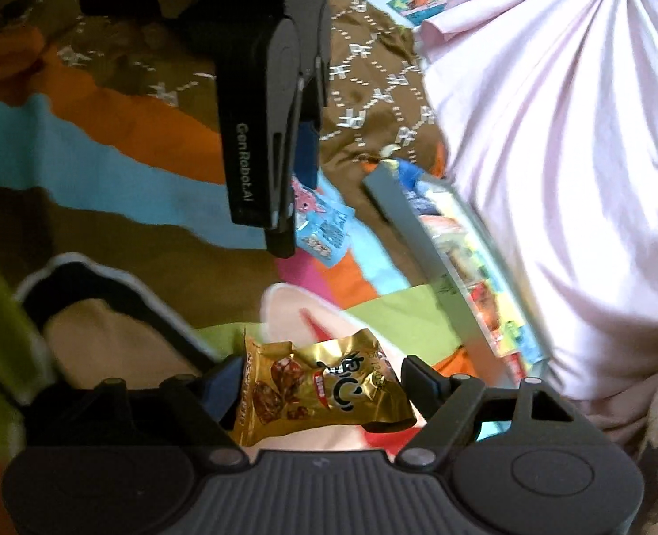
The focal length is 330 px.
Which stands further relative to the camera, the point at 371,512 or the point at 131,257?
the point at 131,257

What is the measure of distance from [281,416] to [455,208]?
52.0cm

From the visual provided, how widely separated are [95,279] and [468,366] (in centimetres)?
33.4

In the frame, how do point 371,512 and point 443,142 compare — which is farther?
point 443,142

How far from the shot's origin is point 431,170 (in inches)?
20.97

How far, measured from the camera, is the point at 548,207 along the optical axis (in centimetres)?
48.2

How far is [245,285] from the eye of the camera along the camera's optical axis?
22.4cm

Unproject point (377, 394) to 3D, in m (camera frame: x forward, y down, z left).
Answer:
(0.134, 0.055, -0.021)

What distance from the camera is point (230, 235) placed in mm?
244

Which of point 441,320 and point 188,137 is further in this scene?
point 441,320

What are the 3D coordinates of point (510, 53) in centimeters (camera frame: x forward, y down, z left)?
(49.3, -44.6, -37.3)

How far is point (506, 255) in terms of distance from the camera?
19.69 inches

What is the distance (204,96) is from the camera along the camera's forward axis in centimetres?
27.4

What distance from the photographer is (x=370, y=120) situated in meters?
0.400

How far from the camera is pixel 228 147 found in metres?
0.112

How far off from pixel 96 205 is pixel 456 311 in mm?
328

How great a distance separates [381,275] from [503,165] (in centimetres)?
38.1

